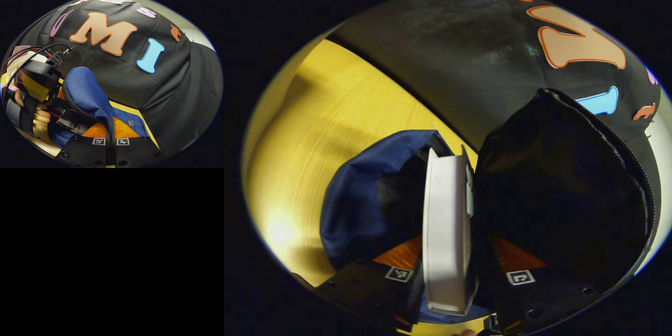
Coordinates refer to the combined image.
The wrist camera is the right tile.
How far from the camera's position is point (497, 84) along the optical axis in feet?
0.941

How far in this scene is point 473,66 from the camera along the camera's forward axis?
247 mm

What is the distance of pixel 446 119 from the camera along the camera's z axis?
42.3cm

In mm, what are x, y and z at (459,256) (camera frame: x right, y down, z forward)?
(5, 60, 74)

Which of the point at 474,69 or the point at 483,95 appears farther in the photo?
the point at 483,95

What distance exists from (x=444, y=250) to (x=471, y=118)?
40.4 cm

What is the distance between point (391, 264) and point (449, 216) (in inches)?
2.11

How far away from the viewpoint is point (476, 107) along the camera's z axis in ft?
1.208

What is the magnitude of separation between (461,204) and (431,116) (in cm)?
35.7

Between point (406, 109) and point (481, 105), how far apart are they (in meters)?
0.195

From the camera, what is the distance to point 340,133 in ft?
0.552

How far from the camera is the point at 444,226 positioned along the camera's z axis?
87 mm

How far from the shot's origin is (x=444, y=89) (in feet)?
1.042

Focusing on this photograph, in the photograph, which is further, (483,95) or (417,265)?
(483,95)

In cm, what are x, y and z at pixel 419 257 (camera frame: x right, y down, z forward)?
(-2.1, 6.9, 8.4)

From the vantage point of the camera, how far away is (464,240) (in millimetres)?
80

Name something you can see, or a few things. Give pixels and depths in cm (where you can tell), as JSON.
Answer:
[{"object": "schoolbag", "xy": [361, 196]}, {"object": "book", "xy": [445, 233], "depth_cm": 8.4}]

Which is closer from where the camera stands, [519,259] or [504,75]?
[519,259]
